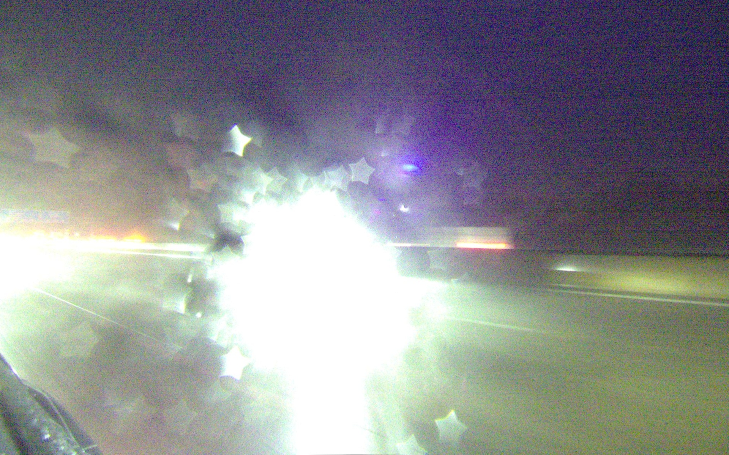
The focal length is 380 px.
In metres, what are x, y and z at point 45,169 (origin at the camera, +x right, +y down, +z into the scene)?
(-3.22, -0.56, 3.89)

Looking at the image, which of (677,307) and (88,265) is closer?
(677,307)

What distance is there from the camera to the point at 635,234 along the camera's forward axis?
32175 mm

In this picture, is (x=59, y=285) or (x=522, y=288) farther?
(x=59, y=285)

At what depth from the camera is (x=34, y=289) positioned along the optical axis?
1061 cm

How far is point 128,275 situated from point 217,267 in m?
9.77

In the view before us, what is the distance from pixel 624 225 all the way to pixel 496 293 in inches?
1129

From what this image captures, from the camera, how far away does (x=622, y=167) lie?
31.3m

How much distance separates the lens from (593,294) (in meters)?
8.50

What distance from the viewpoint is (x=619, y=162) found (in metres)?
31.5

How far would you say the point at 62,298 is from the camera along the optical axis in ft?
29.2

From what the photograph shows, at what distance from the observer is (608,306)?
23.3ft

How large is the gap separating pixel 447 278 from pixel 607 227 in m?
28.8

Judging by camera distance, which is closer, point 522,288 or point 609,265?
point 609,265

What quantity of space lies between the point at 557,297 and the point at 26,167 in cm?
957

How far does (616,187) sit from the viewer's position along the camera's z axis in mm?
31830

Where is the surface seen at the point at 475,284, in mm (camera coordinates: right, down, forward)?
(3167, 1548, 10330)

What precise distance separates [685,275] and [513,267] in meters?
3.56

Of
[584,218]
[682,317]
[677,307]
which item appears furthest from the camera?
[584,218]

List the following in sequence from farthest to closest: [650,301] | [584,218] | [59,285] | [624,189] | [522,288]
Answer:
1. [584,218]
2. [624,189]
3. [59,285]
4. [522,288]
5. [650,301]

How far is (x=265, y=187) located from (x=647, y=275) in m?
9.19

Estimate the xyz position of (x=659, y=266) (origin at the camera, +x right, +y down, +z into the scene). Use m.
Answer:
(6.57, 0.86, 8.27)

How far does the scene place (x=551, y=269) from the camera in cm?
967
